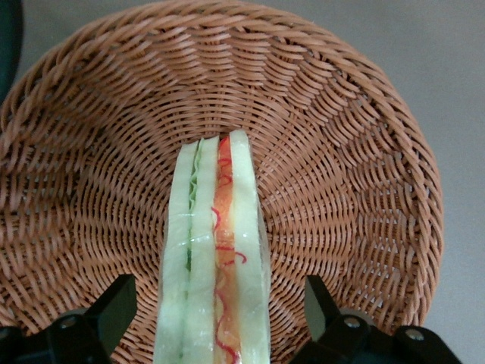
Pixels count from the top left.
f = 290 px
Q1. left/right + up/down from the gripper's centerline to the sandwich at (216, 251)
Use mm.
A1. To aim the arm at the sandwich at (216, 251), jog it 2 mm to the left and 23 mm up.

